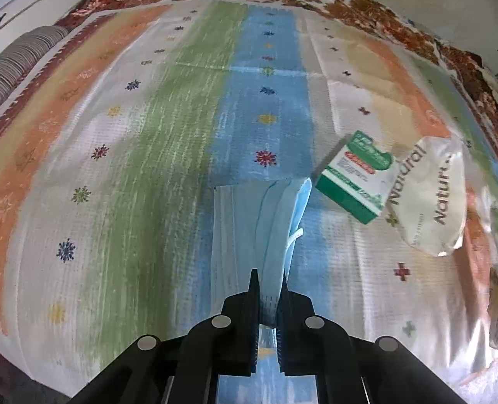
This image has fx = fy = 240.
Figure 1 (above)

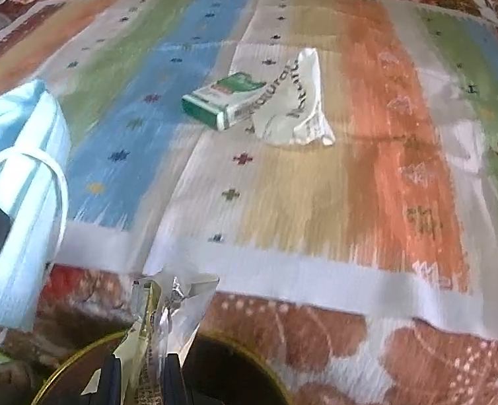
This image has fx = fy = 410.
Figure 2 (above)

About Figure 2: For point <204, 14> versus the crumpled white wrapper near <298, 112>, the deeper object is point <204, 14>.
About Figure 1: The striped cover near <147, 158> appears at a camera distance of 23.1 cm.
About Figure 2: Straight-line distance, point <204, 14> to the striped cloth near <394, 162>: 53.6 cm.
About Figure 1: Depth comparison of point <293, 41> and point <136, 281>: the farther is point <293, 41>.
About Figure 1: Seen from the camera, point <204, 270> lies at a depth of 18.4 cm.
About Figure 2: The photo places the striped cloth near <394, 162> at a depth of 43.6 cm.
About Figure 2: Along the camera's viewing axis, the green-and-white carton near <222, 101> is 48.3 cm out.
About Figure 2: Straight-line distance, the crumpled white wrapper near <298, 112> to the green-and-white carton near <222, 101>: 9.9 cm.
